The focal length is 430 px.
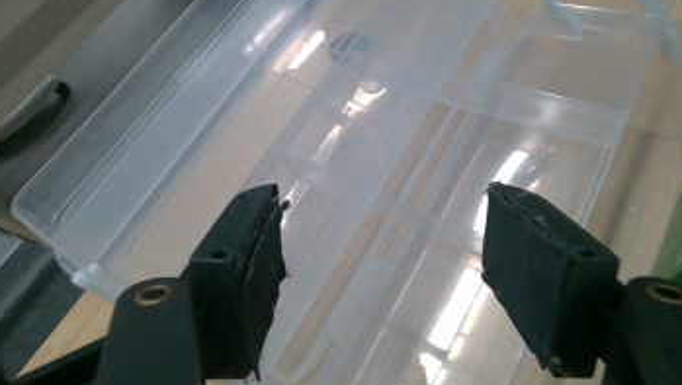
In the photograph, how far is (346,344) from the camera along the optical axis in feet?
1.056

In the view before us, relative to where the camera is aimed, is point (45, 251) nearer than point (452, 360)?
No

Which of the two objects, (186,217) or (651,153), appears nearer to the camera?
(651,153)

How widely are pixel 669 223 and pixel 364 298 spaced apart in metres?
0.227

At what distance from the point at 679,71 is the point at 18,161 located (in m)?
1.864

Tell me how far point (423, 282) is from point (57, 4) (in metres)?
1.285

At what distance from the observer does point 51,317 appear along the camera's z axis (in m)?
1.159

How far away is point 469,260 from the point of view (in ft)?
1.071

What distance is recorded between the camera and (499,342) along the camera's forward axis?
29.4 centimetres

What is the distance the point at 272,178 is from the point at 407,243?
14.9 cm

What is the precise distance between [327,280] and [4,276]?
4.248 ft

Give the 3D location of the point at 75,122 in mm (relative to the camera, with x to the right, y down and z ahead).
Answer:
(-971, -257, 1538)

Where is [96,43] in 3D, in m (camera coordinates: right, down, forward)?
(-1.020, -0.620, 1.756)

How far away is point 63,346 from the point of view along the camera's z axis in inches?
15.31

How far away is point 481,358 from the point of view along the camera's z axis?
0.958 feet

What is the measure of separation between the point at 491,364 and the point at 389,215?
138 mm

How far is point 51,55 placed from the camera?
1.158 meters

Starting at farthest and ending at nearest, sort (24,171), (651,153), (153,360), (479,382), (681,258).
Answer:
(24,171), (651,153), (479,382), (681,258), (153,360)

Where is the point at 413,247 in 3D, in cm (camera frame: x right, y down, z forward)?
(5.9, 4.4, 34.5)

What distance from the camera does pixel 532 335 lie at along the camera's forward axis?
8.2 cm

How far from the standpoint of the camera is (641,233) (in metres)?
0.301

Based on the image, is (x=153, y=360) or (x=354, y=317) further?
(x=354, y=317)

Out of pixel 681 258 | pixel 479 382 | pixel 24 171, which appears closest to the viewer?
pixel 681 258
